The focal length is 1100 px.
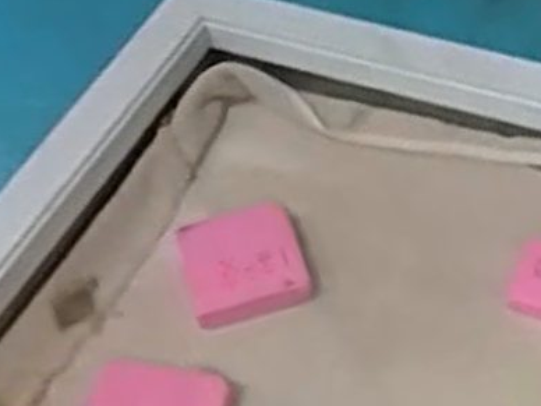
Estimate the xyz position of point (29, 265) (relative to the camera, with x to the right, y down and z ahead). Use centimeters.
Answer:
(-13.6, 3.7, 66.1)

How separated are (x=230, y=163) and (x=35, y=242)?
0.445 feet

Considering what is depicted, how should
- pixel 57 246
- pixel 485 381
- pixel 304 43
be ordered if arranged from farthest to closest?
pixel 304 43 → pixel 57 246 → pixel 485 381

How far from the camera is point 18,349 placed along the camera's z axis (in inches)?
25.64

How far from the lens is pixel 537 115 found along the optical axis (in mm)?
684

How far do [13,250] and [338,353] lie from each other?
0.19 m

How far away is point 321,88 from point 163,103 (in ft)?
0.34

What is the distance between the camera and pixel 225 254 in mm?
660

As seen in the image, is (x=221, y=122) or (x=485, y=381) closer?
(x=485, y=381)

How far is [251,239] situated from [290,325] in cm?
5.9

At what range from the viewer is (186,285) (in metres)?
0.65

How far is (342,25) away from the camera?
2.442 ft

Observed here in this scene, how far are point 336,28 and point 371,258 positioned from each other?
173 millimetres

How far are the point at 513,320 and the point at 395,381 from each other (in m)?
0.08

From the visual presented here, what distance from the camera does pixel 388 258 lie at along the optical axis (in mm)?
657

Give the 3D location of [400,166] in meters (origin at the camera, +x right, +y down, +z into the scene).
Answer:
(0.083, -0.023, 0.701)

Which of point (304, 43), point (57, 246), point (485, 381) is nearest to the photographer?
point (485, 381)

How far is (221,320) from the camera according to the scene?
0.64m

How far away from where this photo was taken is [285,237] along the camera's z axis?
66.3 centimetres

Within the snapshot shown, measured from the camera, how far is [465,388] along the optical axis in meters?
0.59

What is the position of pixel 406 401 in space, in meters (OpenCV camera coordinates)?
(0.073, 0.108, 0.591)

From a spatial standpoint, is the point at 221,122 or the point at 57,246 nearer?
the point at 57,246
